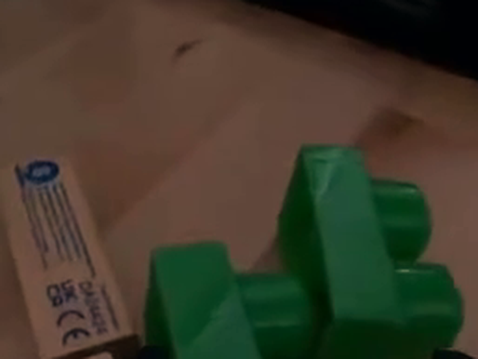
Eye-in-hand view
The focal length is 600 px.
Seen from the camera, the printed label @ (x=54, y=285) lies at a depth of 6.5 inches.
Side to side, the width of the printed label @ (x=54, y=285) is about 1.0 inches.
